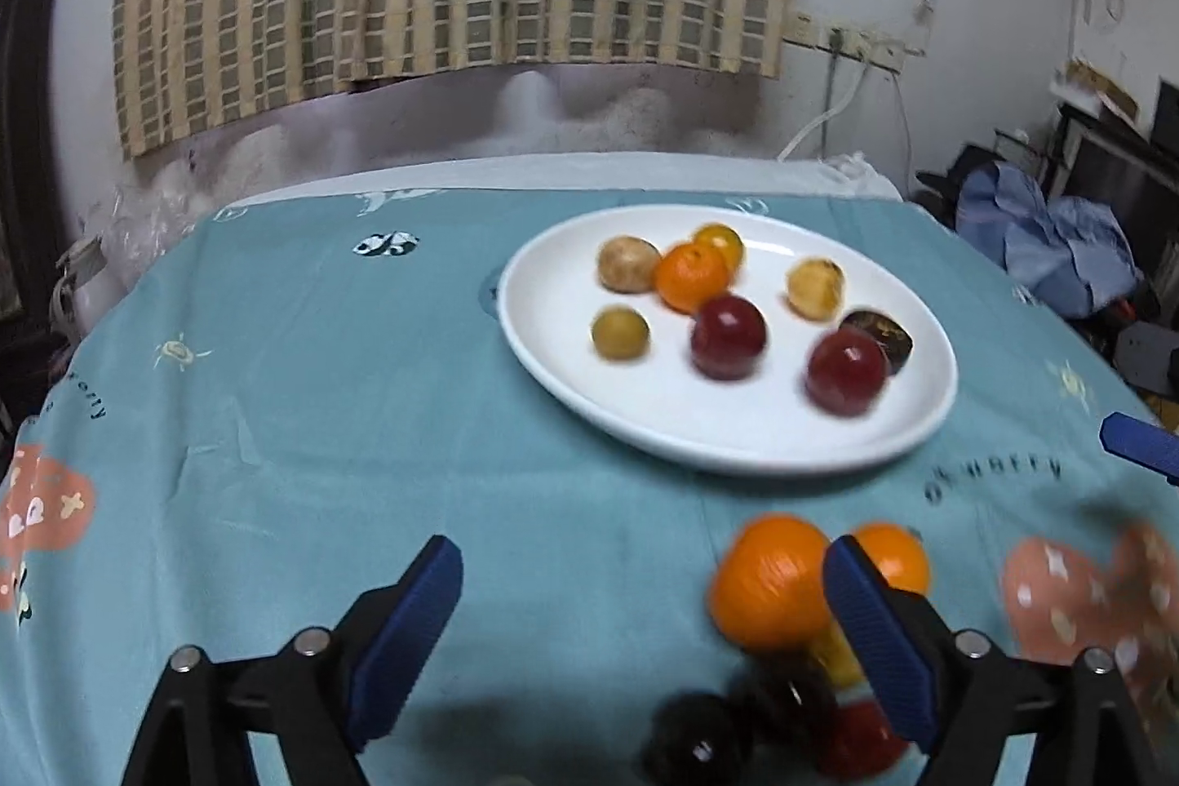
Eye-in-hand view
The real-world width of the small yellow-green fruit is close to 2.9cm.
